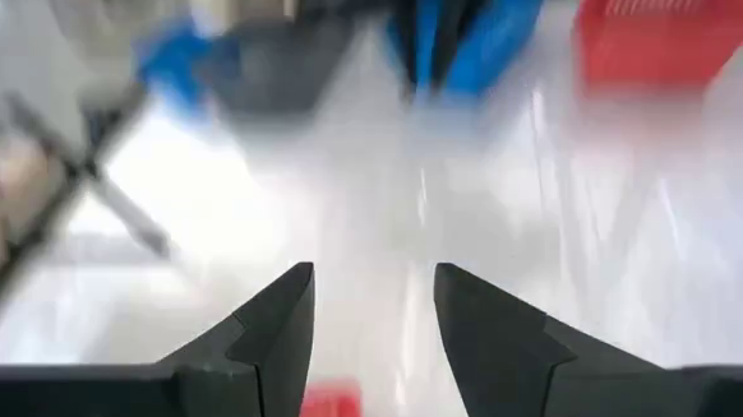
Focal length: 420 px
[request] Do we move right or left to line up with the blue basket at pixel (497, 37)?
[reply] right
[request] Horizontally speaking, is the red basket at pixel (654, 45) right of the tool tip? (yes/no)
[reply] Yes.
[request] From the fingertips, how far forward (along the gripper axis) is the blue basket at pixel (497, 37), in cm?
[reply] 30
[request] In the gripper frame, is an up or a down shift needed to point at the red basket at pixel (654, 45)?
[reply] up
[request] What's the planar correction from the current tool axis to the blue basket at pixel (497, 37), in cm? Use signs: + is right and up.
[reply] 13, 7
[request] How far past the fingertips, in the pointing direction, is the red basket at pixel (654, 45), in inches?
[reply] 10
